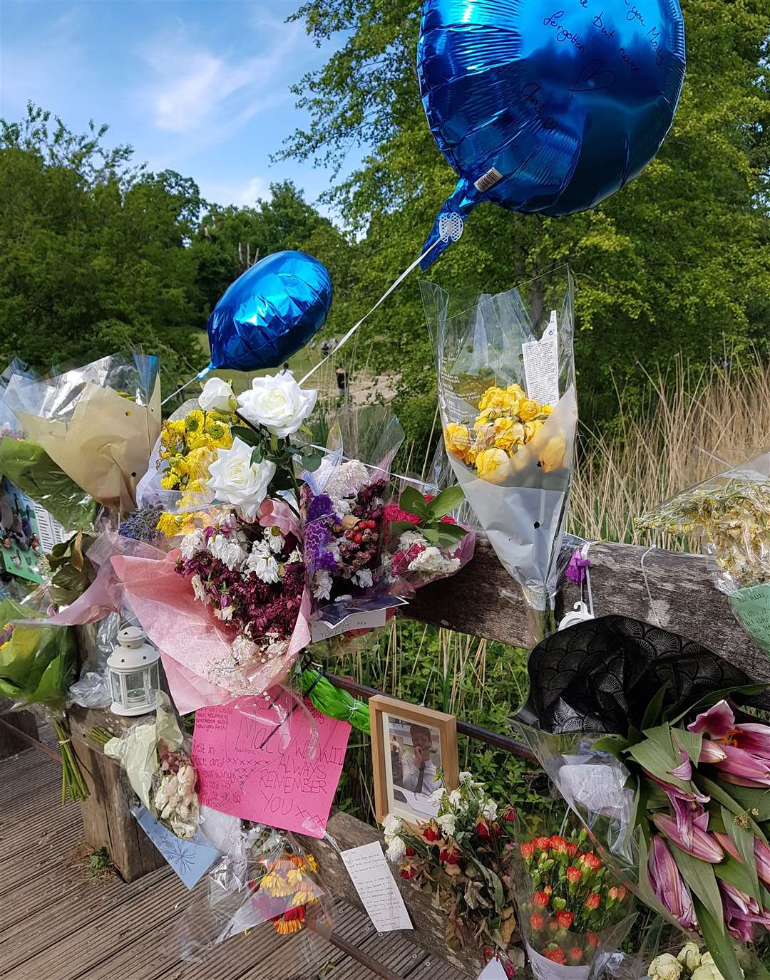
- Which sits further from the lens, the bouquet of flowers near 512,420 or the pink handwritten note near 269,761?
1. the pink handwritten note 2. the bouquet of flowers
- 1
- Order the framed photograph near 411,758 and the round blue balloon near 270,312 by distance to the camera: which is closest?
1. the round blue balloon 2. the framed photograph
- 2
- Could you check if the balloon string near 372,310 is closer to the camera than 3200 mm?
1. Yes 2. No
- 1
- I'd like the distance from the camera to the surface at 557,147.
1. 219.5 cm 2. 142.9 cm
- 2
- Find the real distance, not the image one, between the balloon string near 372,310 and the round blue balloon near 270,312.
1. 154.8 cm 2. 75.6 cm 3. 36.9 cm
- 2
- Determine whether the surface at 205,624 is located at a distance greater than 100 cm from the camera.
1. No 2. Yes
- 2
